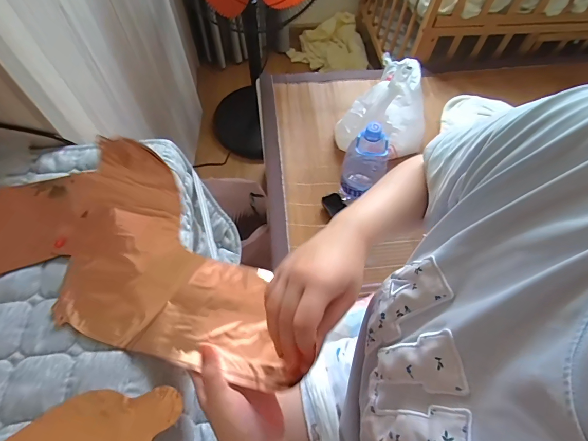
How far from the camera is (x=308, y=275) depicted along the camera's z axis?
1.030 ft

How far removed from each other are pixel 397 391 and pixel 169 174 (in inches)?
14.03

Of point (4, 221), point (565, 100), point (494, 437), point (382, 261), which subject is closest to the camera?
point (494, 437)

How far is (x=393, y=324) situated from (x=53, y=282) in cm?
40.2

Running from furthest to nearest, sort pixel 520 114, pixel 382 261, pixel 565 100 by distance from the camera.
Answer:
1. pixel 382 261
2. pixel 520 114
3. pixel 565 100

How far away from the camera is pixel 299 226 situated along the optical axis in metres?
0.836

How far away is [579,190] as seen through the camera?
22.0cm

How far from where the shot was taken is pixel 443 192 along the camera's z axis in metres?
0.373

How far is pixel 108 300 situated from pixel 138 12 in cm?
78.6

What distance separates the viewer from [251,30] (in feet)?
3.742

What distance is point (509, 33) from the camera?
1.178 m

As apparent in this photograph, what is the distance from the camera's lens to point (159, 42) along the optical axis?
96.8cm

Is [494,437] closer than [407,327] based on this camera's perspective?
Yes

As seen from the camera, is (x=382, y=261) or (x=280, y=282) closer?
(x=280, y=282)

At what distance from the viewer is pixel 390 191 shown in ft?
1.436

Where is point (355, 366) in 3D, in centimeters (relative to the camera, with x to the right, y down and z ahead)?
(8.6, 20.5, 47.0)

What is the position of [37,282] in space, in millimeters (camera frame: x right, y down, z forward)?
(-314, 76, 412)

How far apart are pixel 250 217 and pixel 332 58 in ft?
3.387

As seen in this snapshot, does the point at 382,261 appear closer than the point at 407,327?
No

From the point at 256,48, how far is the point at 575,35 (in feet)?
3.857

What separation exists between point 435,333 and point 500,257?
0.080 m

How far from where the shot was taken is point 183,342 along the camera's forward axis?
15.18 inches

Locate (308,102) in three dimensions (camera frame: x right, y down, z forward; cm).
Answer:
(4.6, -37.0, 105.4)
